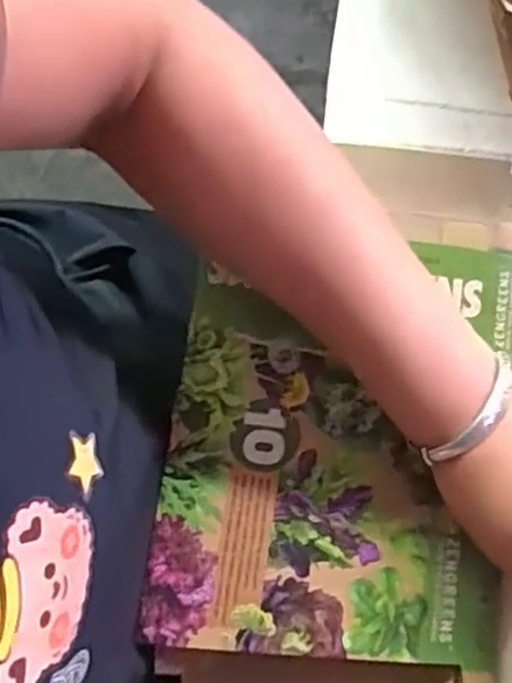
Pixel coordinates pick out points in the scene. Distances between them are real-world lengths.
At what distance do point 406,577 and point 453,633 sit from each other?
0.115ft

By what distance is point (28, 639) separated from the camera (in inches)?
9.71

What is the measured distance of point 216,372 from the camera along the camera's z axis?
388mm

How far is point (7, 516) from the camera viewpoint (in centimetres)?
24.0

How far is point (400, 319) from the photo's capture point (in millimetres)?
324

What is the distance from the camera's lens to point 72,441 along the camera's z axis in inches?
10.55

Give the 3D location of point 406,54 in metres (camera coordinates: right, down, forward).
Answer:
(0.089, -0.170, 0.415)

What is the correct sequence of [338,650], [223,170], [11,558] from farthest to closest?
[338,650]
[223,170]
[11,558]

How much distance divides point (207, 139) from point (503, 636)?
0.909 feet

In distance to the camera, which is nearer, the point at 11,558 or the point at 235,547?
the point at 11,558

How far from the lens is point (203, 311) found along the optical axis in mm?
394

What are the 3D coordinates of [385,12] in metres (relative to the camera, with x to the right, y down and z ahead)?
(0.078, -0.199, 0.424)

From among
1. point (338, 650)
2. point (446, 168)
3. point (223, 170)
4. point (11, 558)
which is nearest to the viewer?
point (11, 558)

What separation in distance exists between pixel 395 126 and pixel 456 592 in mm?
253

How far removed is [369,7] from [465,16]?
59 millimetres

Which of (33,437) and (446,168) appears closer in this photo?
(33,437)

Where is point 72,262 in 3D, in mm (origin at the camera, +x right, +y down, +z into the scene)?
(-104, -48, 458)

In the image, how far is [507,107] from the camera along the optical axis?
15.75 inches

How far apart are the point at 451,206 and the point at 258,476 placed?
178mm

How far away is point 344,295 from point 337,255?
0.70 inches

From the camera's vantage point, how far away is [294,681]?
38.5 cm

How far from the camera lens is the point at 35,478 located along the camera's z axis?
0.819 ft
